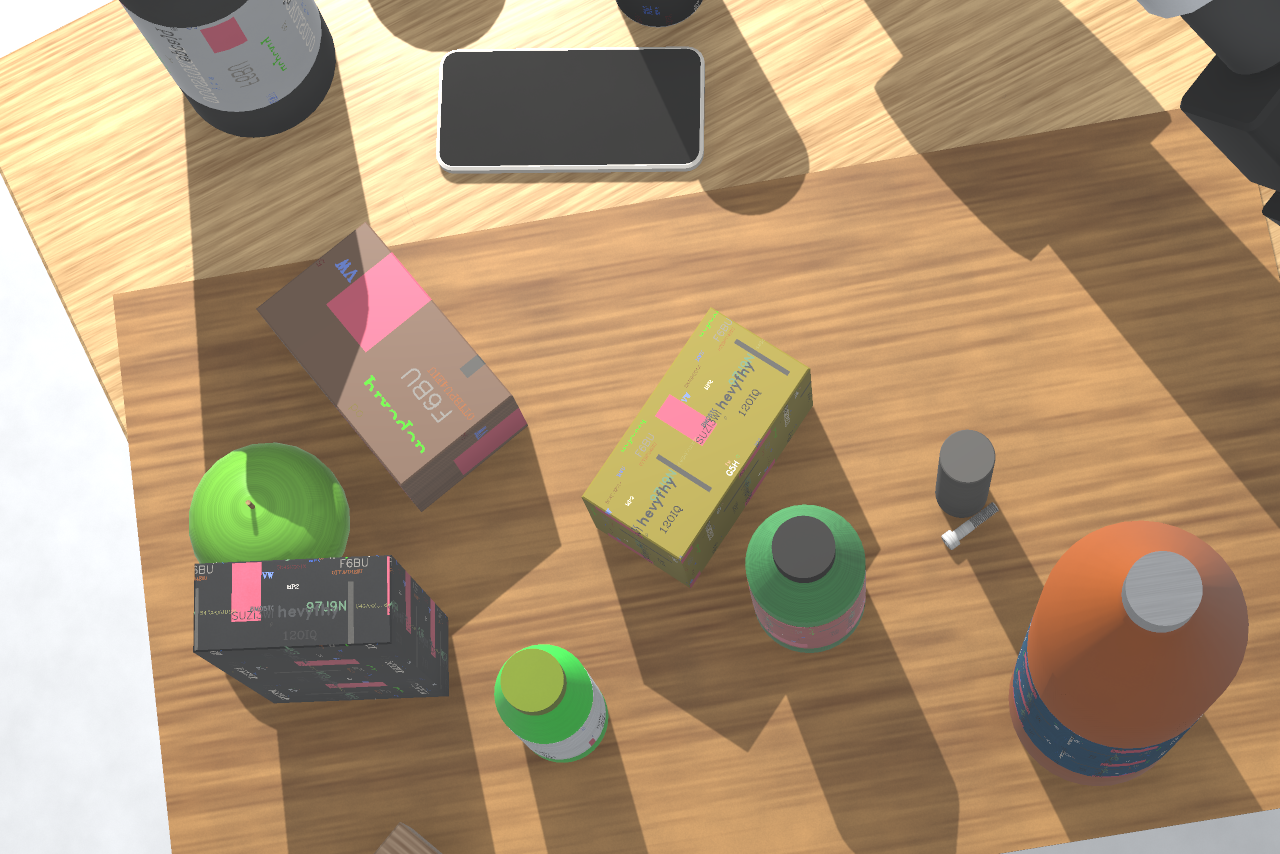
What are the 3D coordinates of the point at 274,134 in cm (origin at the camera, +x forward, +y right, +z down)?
(143.0, -20.3, -16.3)

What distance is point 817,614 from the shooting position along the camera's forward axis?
4.066 ft

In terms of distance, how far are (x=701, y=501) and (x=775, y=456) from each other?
83 mm

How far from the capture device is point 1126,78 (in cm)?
139.6

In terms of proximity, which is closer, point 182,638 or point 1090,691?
point 1090,691

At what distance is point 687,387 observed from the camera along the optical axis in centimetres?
129.4

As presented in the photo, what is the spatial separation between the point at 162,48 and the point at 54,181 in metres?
0.151

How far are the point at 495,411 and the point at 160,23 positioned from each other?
256 mm

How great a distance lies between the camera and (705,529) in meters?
1.285

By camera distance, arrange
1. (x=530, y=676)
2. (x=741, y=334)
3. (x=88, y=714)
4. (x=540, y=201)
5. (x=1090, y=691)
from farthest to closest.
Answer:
(x=88, y=714)
(x=540, y=201)
(x=741, y=334)
(x=530, y=676)
(x=1090, y=691)

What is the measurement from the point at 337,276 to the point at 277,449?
0.096 meters

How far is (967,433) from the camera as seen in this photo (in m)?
1.270

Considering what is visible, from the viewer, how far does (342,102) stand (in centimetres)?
143.2

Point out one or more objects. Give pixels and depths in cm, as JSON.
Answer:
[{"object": "bottle", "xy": [1126, 651], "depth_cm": 104.6}]

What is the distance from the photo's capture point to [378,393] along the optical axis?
4.328 ft

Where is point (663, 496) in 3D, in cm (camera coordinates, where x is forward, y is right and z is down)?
(128.1, 1.2, 3.5)

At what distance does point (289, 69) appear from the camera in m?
1.371

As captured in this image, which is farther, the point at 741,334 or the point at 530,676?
the point at 741,334
